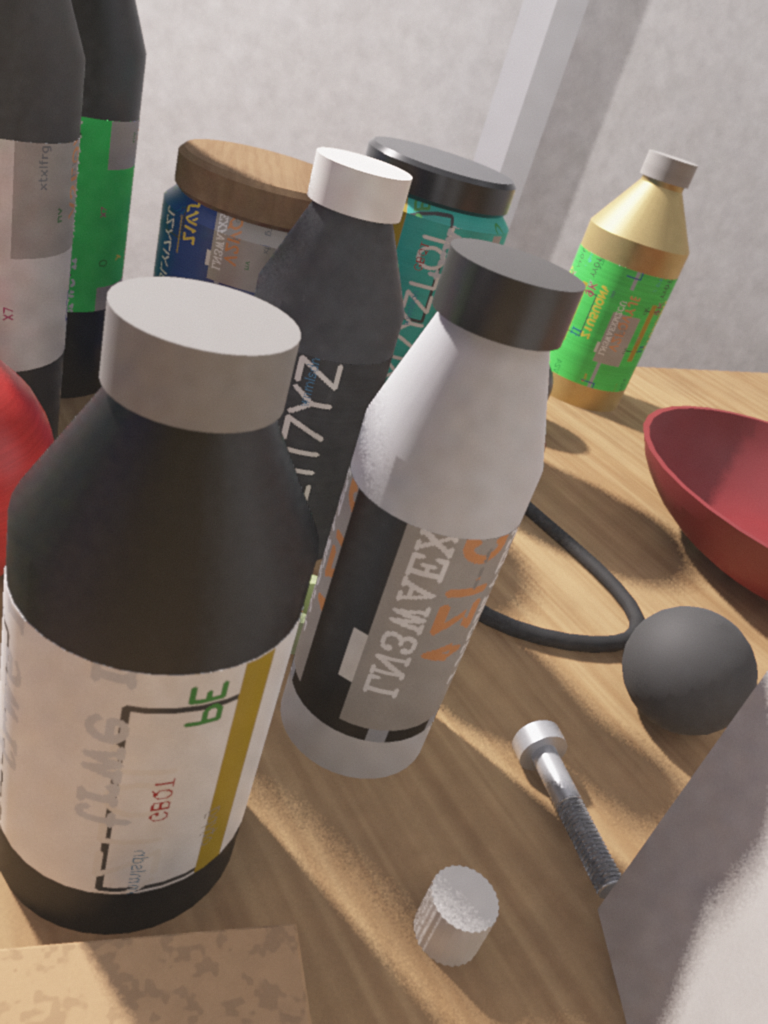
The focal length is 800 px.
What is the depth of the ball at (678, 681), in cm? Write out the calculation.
Physical size ~ 4.1 cm
Edges: (651, 720), (724, 617)
Apparent size = sqrt((724 - 651)**2 + (720 - 617)**2) = 126 px
Depth = focal length * physical size / apparent size = 800 * 4.1 / 126 = 26.0 cm
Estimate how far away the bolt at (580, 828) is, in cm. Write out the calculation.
Physical size ~ 5.0 cm
Edges: (528, 724), (611, 889)
Apparent size = sqrt((611 - 528)**2 + (889 - 724)**2) = 185 px
Depth = focal length * physical size / apparent size = 800 * 5.0 / 185 = 21.6 cm
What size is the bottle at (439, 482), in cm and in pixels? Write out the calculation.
Physical size ~ 14.2 cm
Edges: (343, 774), (517, 250)
Apparent size = sqrt((517 - 343)**2 + (774 - 250)**2) = 552 px
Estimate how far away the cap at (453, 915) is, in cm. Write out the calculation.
Physical size ~ 1.6 cm
Edges: (424, 899), (487, 933)
Apparent size = sqrt((487 - 424)**2 + (933 - 899)**2) = 72 px
Depth = focal length * physical size / apparent size = 800 * 1.6 / 72 = 17.8 cm
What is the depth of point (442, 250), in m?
0.35
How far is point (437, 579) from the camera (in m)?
0.18
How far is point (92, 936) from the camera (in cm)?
16.7
